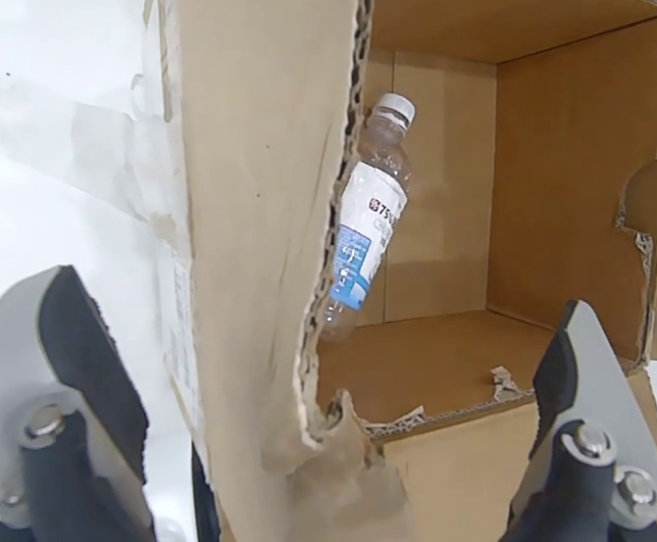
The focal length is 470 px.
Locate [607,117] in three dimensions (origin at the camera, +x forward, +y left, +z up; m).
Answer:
(0.340, -0.205, 0.113)

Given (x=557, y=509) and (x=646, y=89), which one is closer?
(x=557, y=509)

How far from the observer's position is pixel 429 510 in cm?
22.6

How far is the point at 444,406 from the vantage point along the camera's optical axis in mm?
264

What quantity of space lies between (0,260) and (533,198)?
40.2cm

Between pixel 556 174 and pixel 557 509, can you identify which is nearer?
pixel 557 509

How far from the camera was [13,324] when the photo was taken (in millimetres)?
87

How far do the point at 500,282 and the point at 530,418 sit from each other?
7.74 inches

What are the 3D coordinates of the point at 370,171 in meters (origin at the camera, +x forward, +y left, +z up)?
(0.306, -0.027, 0.065)

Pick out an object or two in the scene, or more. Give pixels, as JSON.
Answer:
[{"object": "water bottle", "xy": [369, 222]}]

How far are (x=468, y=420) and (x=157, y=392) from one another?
8.63 inches

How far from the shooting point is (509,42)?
35.1 centimetres

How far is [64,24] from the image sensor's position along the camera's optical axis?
0.277 m

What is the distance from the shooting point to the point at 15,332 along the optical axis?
8.6 cm

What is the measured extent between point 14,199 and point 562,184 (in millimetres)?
395

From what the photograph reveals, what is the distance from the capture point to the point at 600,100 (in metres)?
0.343

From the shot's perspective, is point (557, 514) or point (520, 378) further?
point (520, 378)

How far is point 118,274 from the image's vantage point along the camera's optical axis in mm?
313
